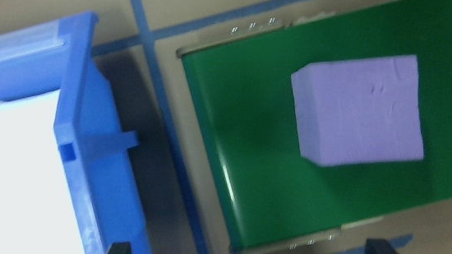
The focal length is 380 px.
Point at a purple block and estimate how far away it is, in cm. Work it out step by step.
Location: (357, 106)
Opposite edges: (353, 60), (360, 163)
Apparent size = sqrt((360 - 353)^2 + (163 - 60)^2) = 103 px
True size ≈ 6.5 cm
Depth = focal length * true size / apparent size = 380 * 6.5 / 103 = 24.0 cm
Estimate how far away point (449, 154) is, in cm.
26.4
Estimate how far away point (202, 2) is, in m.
0.345
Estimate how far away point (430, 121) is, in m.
0.266
